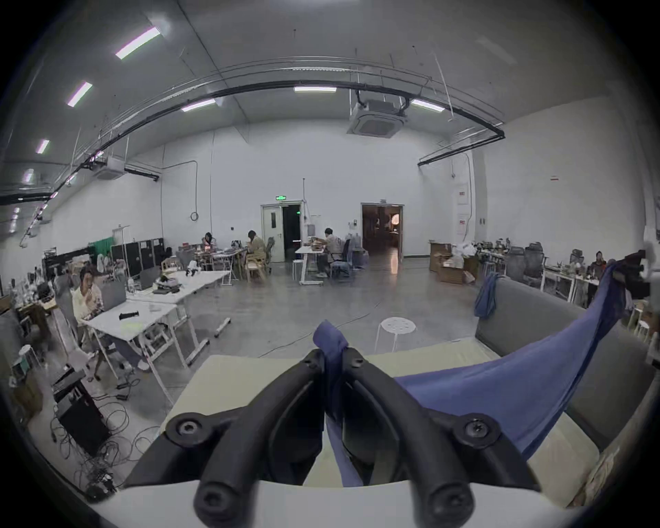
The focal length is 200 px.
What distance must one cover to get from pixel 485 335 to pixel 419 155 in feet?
25.051

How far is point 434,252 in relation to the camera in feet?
16.366

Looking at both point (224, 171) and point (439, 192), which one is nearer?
point (224, 171)

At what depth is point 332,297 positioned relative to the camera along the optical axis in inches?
142.04

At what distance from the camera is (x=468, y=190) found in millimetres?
6021

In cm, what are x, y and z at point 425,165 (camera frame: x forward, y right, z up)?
(658.4, 377.7, 395.7)

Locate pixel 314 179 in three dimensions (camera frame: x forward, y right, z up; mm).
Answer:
(6340, -551, 2924)

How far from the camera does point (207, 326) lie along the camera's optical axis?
7.670 feet

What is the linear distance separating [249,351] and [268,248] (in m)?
3.601

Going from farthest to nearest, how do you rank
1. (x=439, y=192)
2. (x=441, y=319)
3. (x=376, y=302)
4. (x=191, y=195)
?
(x=439, y=192) > (x=191, y=195) > (x=376, y=302) > (x=441, y=319)

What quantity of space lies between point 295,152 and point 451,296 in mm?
6417

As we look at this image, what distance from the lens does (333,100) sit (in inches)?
185.23

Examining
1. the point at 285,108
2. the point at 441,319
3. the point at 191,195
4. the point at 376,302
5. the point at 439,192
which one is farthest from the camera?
the point at 439,192

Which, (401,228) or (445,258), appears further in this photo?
(401,228)

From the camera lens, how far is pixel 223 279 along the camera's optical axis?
179.65 inches

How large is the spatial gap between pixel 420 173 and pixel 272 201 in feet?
18.867

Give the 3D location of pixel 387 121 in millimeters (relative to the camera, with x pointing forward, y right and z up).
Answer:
(2922, 1069, 2675)

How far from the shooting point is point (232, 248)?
5.006m

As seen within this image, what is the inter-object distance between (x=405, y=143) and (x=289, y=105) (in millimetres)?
4485

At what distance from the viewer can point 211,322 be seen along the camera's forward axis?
246.6 centimetres

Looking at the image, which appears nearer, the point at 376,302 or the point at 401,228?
the point at 376,302

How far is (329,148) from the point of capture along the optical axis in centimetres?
615.4

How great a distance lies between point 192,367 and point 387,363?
183.6 cm
